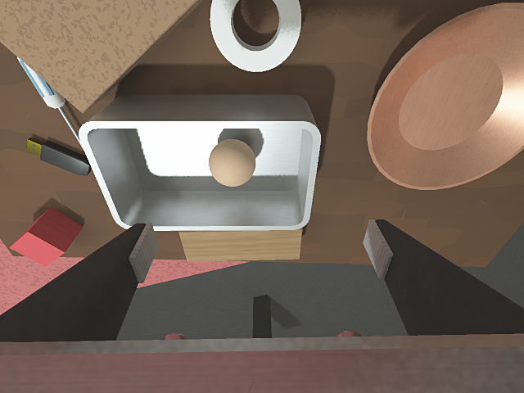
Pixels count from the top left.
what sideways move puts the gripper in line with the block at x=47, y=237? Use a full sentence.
The left/right gap between the gripper fingers and the block at x=47, y=237 measures 21.0 centimetres to the left.
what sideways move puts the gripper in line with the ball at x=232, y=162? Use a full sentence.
The left/right gap between the gripper fingers and the ball at x=232, y=162 measures 2.1 centimetres to the left.
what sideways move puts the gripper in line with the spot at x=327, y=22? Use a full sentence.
The left/right gap between the gripper fingers and the spot at x=327, y=22 measures 4.8 centimetres to the right.
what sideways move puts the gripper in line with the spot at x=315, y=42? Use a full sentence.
The left/right gap between the gripper fingers and the spot at x=315, y=42 measures 4.1 centimetres to the right.
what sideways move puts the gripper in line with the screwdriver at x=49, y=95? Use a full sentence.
The left/right gap between the gripper fingers and the screwdriver at x=49, y=95 measures 15.8 centimetres to the left.
